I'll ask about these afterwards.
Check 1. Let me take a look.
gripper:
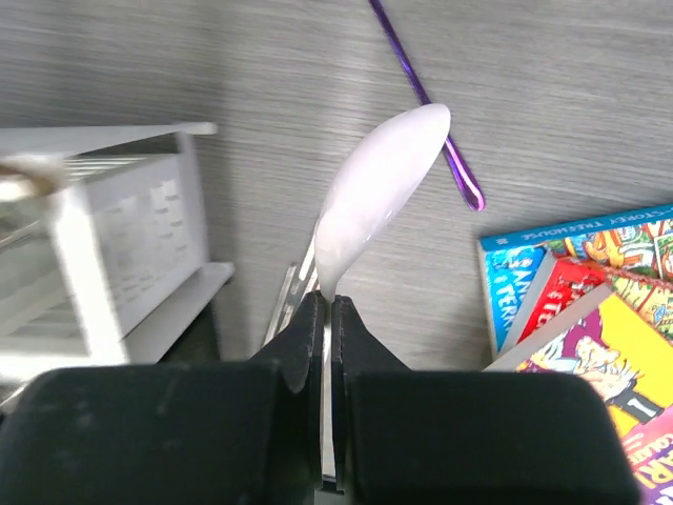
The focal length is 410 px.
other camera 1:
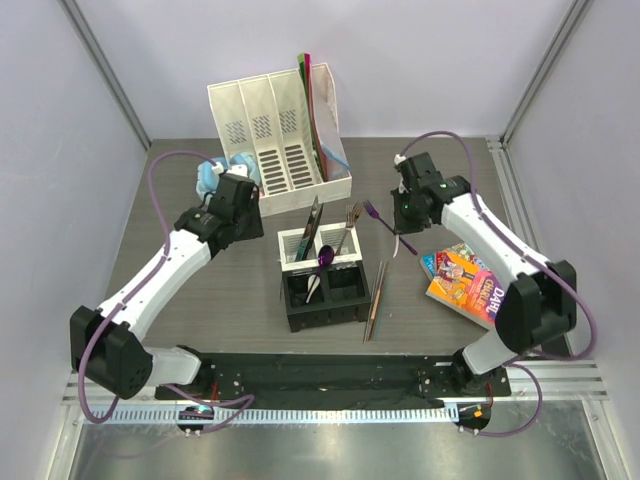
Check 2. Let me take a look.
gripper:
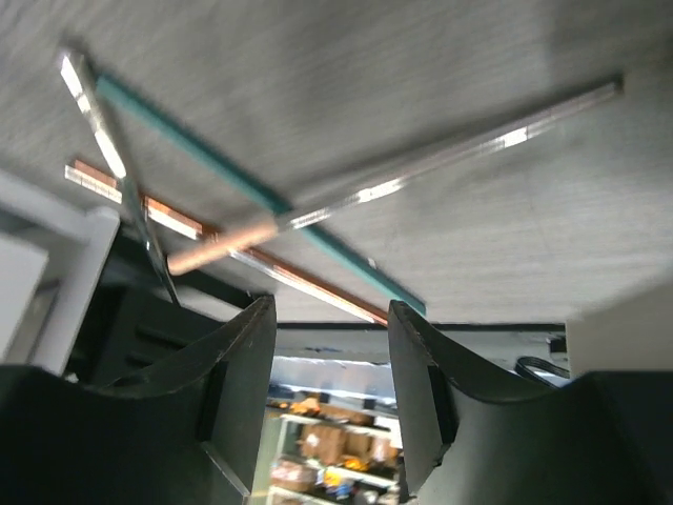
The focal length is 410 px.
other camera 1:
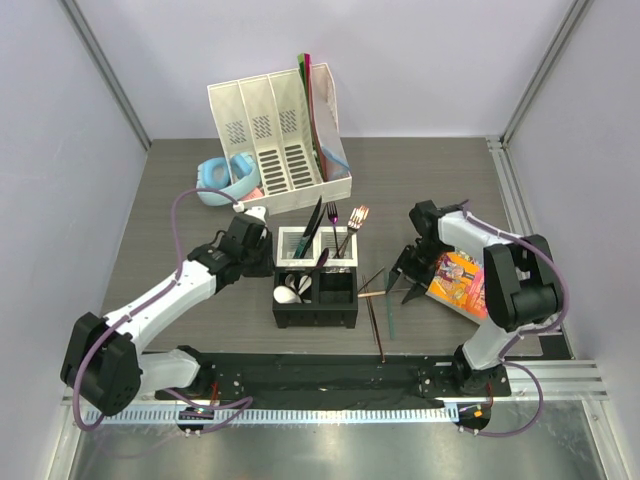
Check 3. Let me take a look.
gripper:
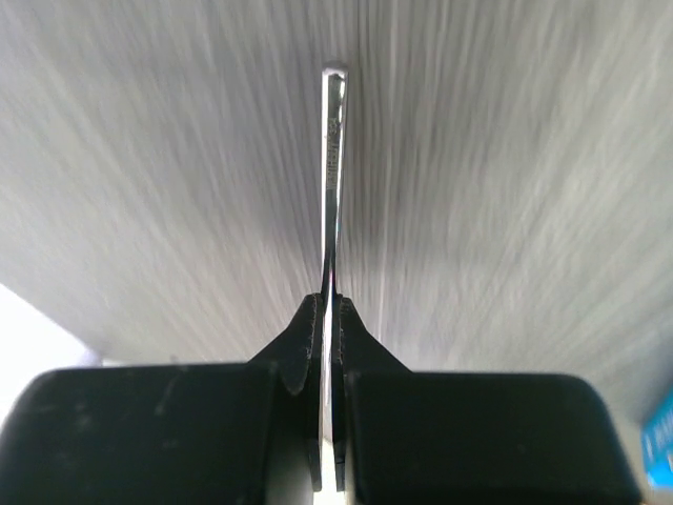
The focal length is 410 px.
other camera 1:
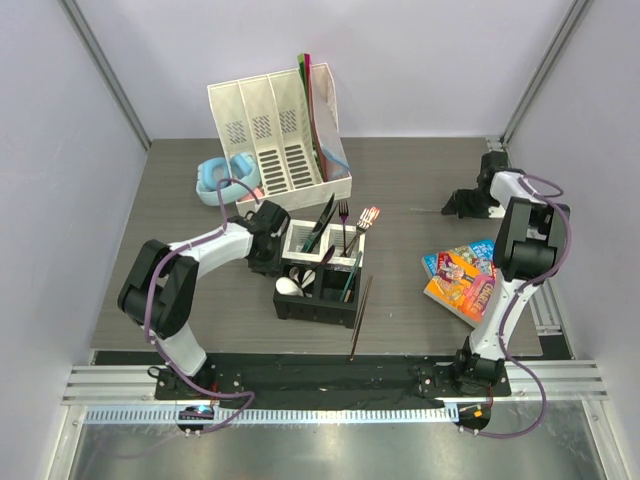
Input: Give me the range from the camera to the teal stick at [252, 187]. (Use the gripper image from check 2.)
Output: 15 cm.
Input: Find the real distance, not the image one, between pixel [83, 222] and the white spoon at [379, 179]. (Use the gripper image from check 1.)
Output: 11 cm.
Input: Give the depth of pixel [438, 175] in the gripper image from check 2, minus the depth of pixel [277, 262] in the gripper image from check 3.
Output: -5 cm.
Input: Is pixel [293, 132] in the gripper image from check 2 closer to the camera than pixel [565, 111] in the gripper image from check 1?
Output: Yes.
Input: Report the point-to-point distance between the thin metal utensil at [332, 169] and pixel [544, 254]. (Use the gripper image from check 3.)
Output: 7 cm.
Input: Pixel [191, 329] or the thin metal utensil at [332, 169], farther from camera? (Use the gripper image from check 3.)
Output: Pixel [191, 329].
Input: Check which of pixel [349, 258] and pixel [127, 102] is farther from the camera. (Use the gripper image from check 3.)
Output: Pixel [349, 258].
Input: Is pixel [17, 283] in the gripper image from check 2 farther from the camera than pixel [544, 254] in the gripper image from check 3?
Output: Yes.
